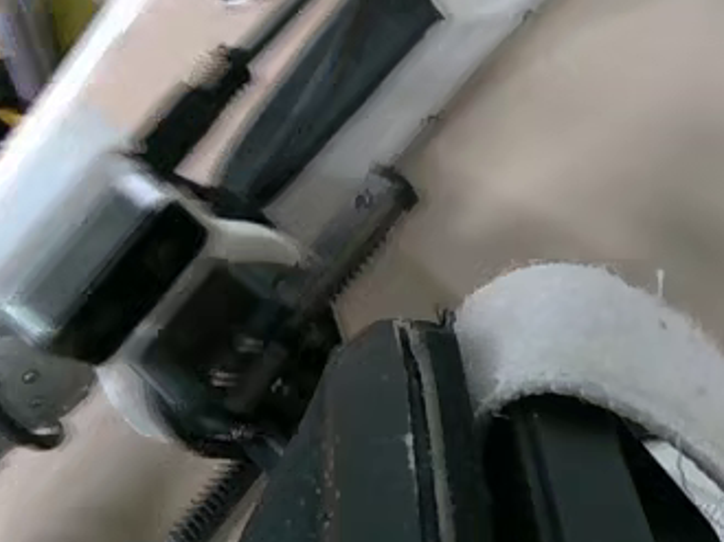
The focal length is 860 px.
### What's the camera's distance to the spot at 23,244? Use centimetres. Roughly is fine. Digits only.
17

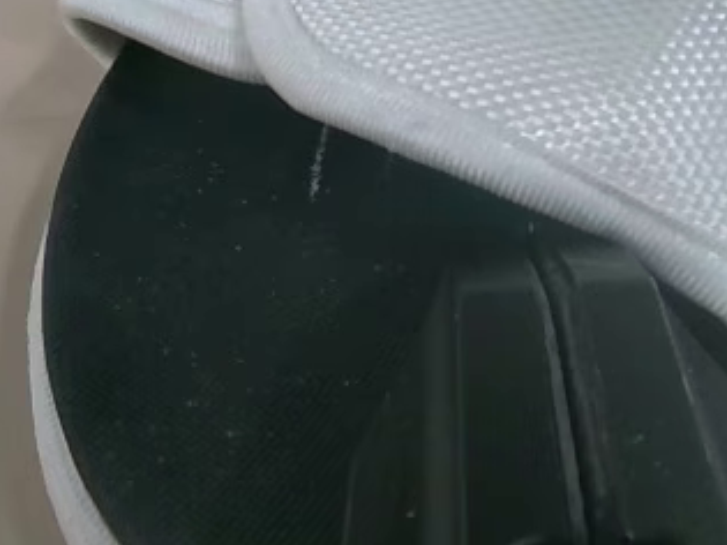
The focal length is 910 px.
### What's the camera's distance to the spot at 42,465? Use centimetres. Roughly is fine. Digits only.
11

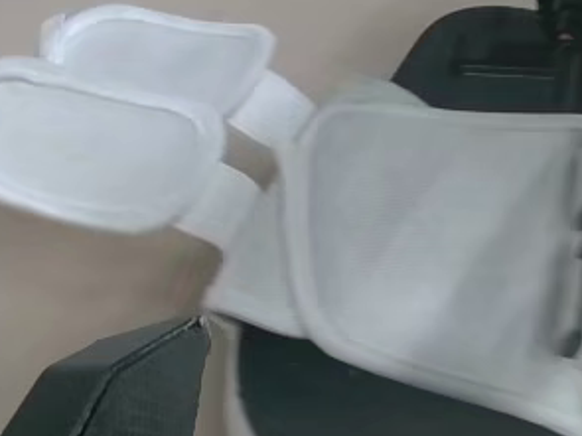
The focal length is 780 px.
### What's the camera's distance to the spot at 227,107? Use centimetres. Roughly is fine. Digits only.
32

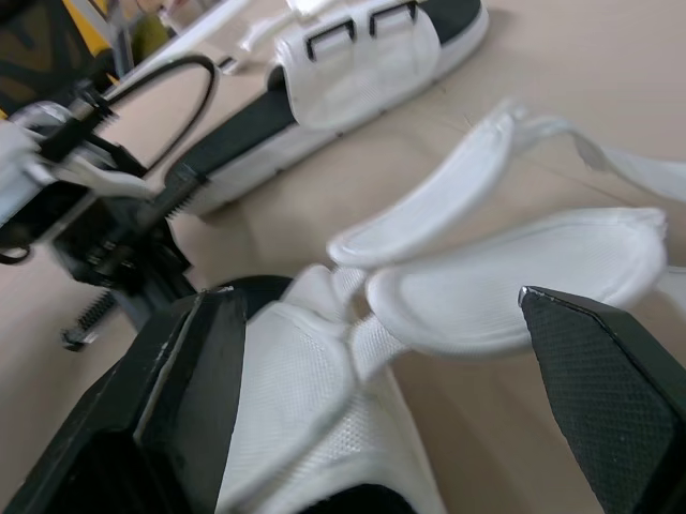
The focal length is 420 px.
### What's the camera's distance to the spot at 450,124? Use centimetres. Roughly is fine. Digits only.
28

